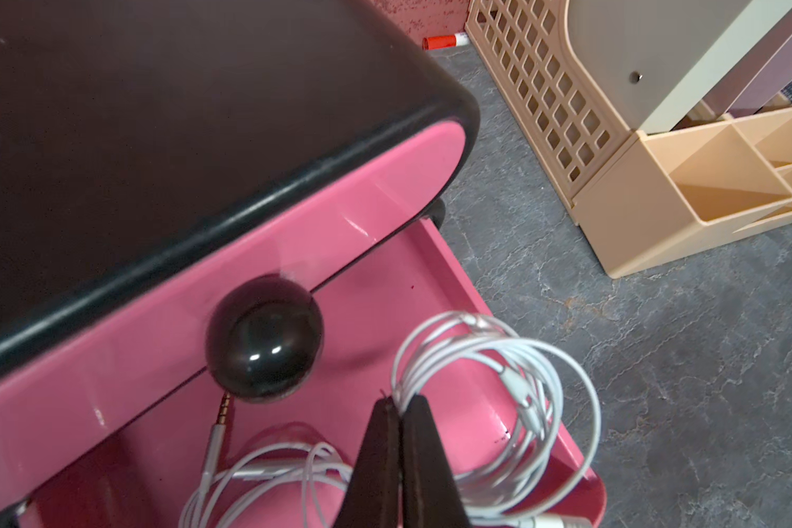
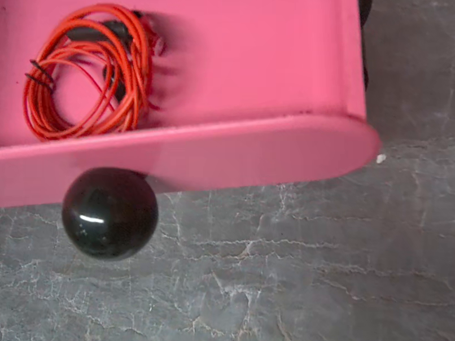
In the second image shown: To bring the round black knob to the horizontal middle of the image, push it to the right.
